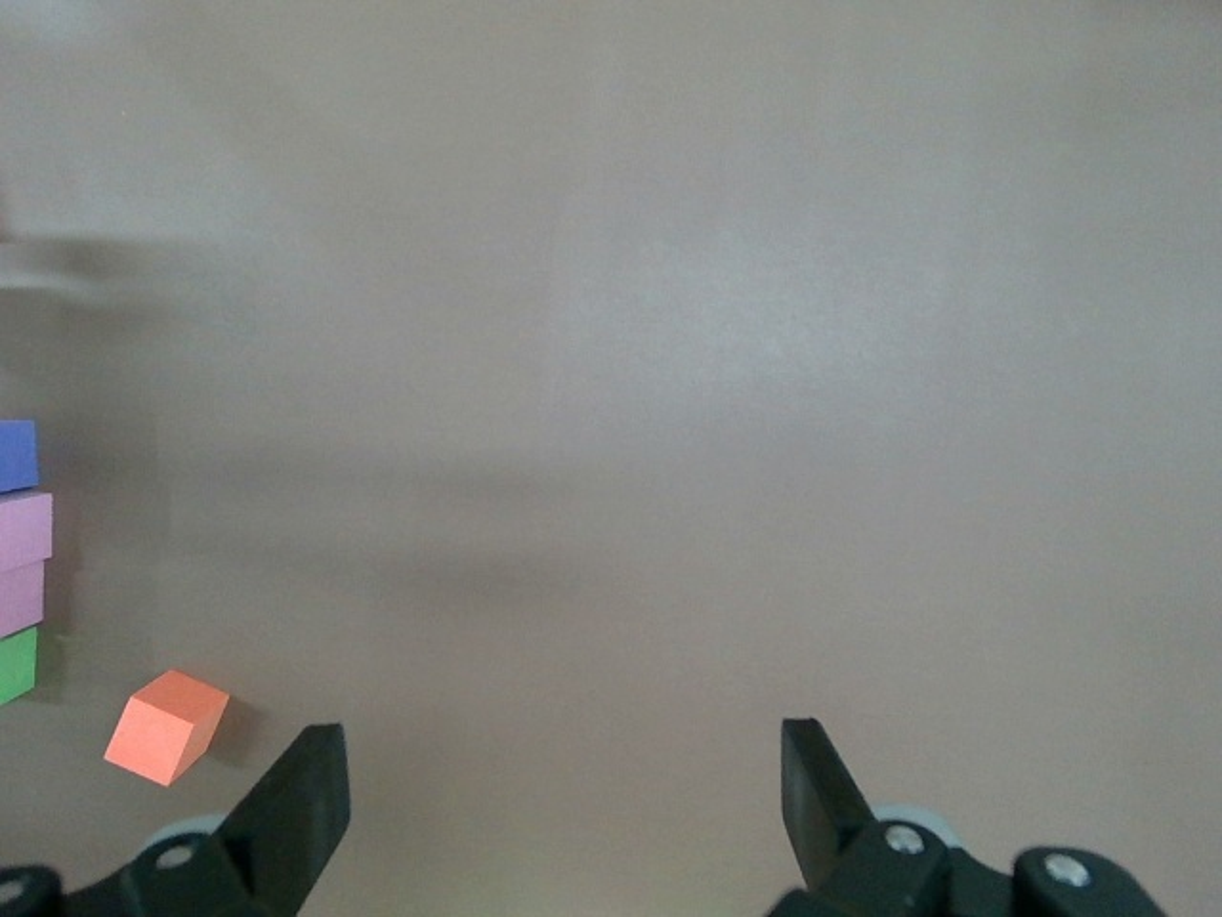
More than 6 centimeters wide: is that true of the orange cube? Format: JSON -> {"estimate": true}
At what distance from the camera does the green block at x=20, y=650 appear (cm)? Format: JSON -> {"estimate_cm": 66.8}
